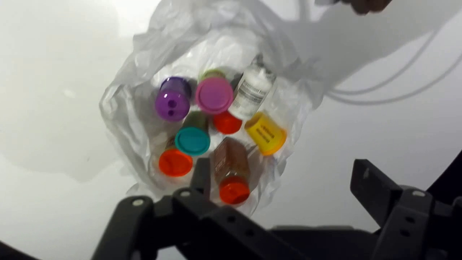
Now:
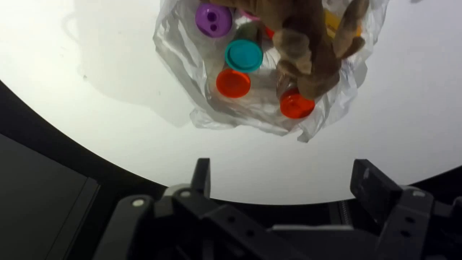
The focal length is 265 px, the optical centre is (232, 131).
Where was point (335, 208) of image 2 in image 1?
out of view
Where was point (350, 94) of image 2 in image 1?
[275, 186]
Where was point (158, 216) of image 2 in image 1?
on the gripper
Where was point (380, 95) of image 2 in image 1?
[294, 186]
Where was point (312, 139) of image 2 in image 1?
hidden
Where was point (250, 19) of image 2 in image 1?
[201, 109]
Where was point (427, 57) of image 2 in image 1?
[328, 161]
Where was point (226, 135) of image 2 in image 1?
hidden
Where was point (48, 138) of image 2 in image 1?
out of view
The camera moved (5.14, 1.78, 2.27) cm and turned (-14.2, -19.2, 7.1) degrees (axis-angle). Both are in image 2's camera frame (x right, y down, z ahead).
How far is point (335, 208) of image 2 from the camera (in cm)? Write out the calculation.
Match in image 1: out of view, so can't triangulate
Depth ≈ 95.5 cm
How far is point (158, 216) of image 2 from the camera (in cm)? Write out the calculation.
Match in image 1: it moves with the camera, so can't triangulate
Depth ≈ 10.9 cm
